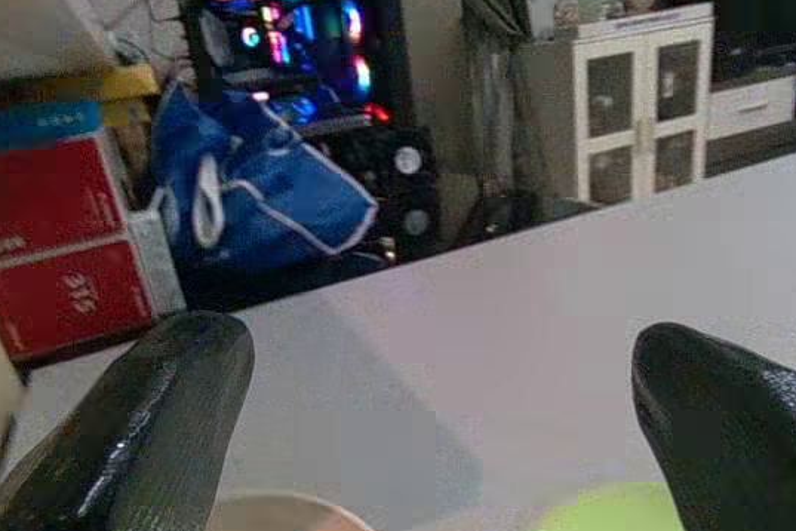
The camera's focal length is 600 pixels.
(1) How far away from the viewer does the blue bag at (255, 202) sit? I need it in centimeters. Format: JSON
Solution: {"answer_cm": 71.8}
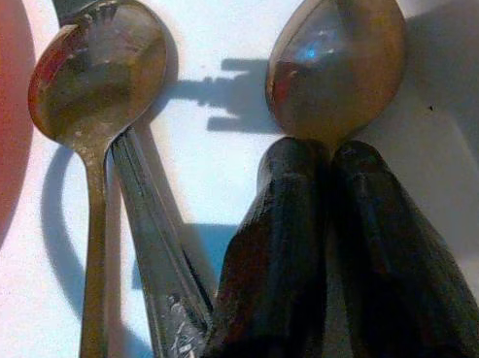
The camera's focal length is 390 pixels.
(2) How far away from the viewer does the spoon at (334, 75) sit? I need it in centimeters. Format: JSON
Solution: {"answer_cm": 10.3}
